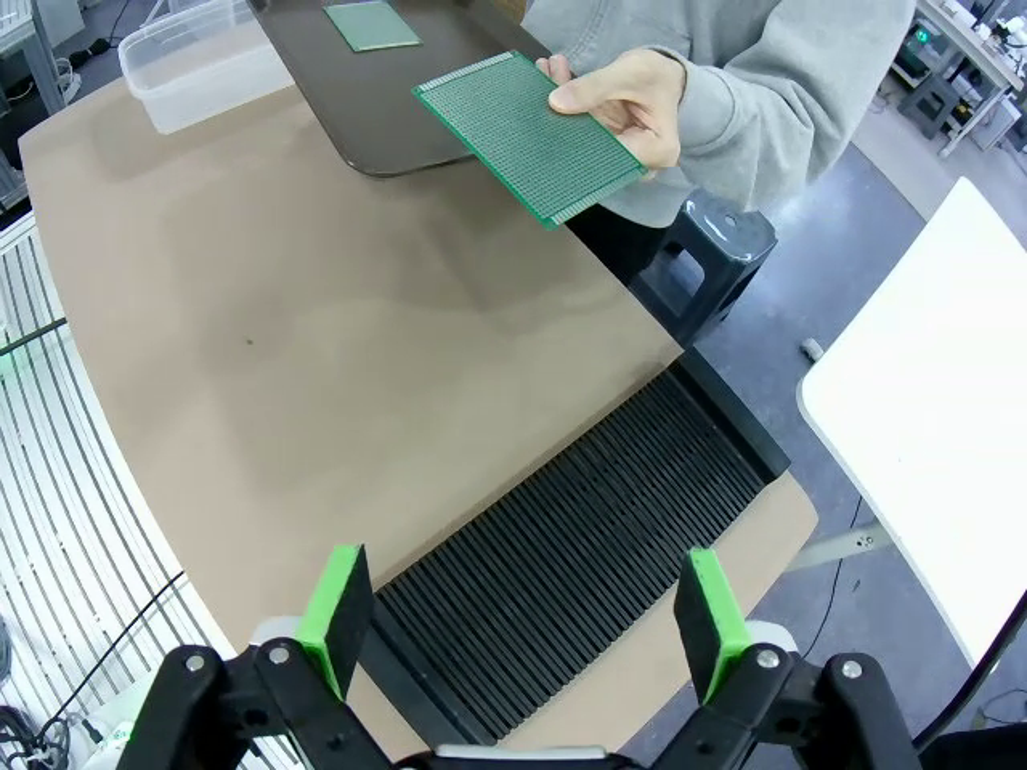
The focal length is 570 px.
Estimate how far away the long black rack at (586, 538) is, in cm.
56.7
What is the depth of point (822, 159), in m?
0.508
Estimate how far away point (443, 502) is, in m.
0.557
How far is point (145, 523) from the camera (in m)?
0.591
